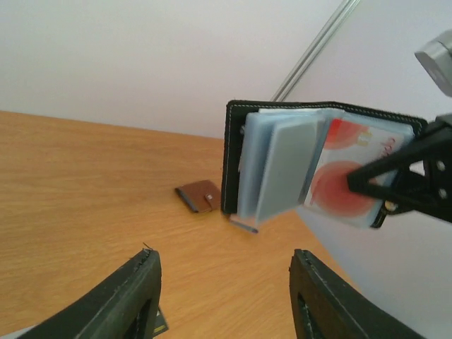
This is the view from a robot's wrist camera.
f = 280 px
Query: To slide the white VIP card at (354, 145) away from the centre of the photo, which side of it should you push on, left or right? Format: JSON
Result: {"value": "left"}
Query: Would a rightward sideways sweep of the gripper, in the camera's view, be the direction that could clip the white VIP card at (354, 145)? Format: JSON
Result: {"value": "yes"}
